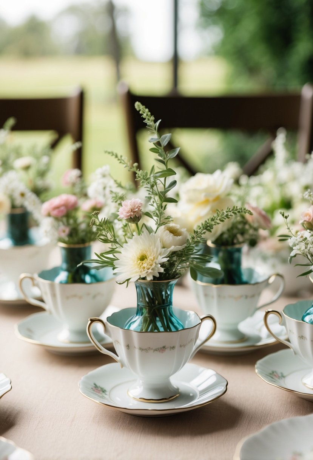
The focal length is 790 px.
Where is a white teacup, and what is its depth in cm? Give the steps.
Pixel: (151, 351)
Edges: (96, 347), (194, 353)
Size in pixels = sqrt((194 - 96)^2 + (353 - 347)^2) = 98 px
Real size ≈ 9.6 cm
Distance from the camera = focal length * real size / size in pixels = 790 * 9.6 / 98 = 77.4 cm
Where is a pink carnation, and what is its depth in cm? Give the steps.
Pixel: (59, 205)
Edges: (41, 212), (77, 199)
Size in pixels = sqrt((77 - 41)^2 + (212 - 199)^2) = 38 px
Real size ≈ 4.4 cm
Distance from the camera = focal length * real size / size in pixels = 790 * 4.4 / 38 = 91.5 cm
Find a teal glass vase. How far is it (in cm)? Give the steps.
Pixel: (154, 308)
Edges: (151, 331), (157, 281)
Size in pixels = sqrt((157 - 151)^2 + (331 - 281)^2) = 50 px
Real size ≈ 5.0 cm
Distance from the camera = focal length * real size / size in pixels = 790 * 5.0 / 50 = 79.0 cm
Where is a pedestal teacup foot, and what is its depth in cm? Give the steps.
Pixel: (153, 391)
Edges: (127, 390), (179, 391)
Size in pixels = sqrt((179 - 127)^2 + (391 - 390)^2) = 52 px
Real size ≈ 5.1 cm
Distance from the camera = focal length * real size / size in pixels = 790 * 5.1 / 52 = 77.5 cm
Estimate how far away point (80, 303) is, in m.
0.91
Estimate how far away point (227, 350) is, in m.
0.88
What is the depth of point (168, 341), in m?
0.75
